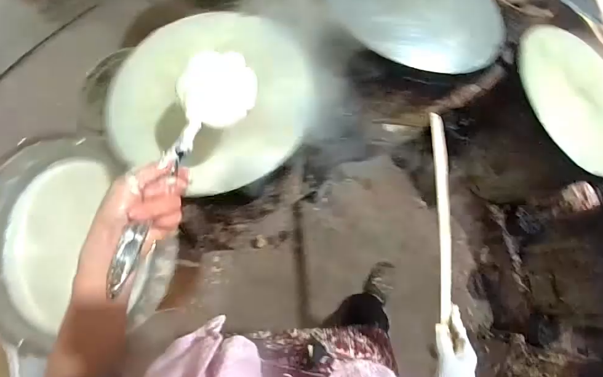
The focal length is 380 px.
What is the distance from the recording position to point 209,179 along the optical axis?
2.020 ft

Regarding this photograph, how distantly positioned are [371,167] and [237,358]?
1.222 metres

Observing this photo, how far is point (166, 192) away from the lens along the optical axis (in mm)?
342

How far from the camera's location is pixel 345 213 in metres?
1.403

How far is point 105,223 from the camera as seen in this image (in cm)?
32.0

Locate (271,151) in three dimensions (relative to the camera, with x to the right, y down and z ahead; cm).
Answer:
(-4.9, -6.2, 63.4)

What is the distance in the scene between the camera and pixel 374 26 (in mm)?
731

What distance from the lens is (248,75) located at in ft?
1.556

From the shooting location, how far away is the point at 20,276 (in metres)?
0.727

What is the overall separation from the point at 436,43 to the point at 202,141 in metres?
0.509

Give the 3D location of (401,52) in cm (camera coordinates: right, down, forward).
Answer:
(19.9, -28.0, 71.3)

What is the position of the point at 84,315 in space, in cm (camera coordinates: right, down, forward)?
(-20.7, 11.2, 30.1)

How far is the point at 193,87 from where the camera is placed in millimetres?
454

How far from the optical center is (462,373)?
0.480 meters
